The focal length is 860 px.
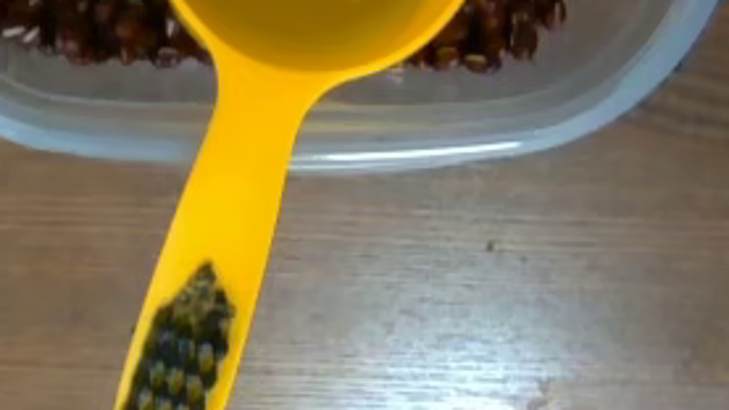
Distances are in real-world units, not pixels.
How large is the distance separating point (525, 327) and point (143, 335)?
0.491ft

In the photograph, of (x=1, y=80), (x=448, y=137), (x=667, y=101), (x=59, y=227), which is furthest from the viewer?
(x=667, y=101)

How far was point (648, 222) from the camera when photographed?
274 mm

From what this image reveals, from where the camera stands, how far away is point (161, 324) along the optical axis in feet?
0.515

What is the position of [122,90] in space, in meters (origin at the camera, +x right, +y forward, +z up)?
(-0.053, 0.182, 0.025)

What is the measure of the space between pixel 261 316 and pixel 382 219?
1.83 inches

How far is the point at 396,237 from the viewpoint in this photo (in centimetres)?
25.9

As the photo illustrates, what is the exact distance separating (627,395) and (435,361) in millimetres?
64

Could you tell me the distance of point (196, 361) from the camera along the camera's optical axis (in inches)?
6.19

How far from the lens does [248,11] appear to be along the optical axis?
0.528 feet

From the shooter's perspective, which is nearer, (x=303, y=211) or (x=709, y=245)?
(x=303, y=211)

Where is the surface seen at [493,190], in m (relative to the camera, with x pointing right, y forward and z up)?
(0.035, 0.260, 0.004)

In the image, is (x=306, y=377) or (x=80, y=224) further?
(x=306, y=377)

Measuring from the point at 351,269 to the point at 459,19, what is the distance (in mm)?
90

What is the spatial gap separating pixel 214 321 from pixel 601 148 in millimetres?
145

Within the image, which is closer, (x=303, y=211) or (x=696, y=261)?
(x=303, y=211)

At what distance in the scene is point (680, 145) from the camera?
26.7 centimetres

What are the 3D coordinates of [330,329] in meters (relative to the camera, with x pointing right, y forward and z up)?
(-0.011, 0.265, -0.038)

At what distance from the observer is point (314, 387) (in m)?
0.271

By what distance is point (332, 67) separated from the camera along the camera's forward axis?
16.0 cm

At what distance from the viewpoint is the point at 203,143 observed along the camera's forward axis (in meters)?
0.157

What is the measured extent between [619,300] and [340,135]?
14.2 centimetres

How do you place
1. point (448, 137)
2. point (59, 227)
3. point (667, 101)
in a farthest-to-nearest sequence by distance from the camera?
point (667, 101) > point (59, 227) > point (448, 137)
